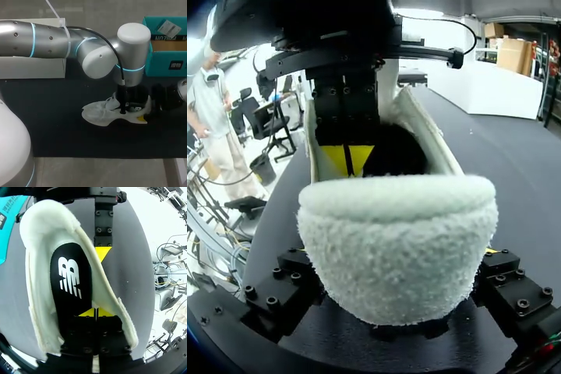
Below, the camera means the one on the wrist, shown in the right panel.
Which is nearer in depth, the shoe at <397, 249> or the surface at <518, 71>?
The shoe at <397, 249>
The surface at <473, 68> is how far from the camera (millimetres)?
256mm
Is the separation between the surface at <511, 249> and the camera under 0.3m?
Yes
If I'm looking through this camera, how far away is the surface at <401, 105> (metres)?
0.110m
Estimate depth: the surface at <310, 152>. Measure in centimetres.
12.4cm
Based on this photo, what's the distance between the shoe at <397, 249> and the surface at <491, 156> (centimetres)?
24.8cm
